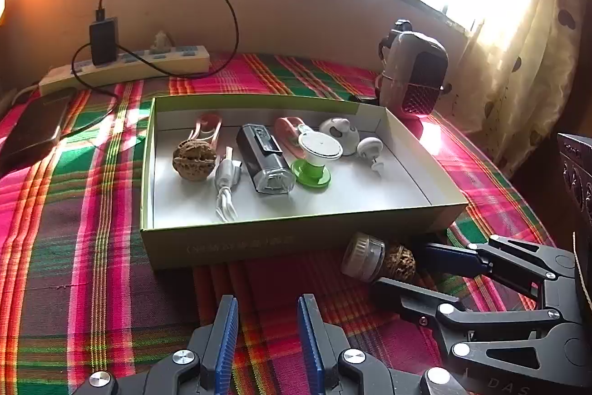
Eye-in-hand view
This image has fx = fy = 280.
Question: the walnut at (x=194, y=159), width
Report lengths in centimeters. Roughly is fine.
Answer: Somewhere near 3 cm.

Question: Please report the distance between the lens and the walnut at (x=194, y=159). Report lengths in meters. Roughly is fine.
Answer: 0.18 m, roughly.

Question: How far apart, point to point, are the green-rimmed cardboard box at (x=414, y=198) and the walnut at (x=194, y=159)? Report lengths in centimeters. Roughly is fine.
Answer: It comes to 19 cm.

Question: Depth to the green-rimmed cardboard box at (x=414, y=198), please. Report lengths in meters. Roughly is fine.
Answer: Somewhere near 0.23 m.

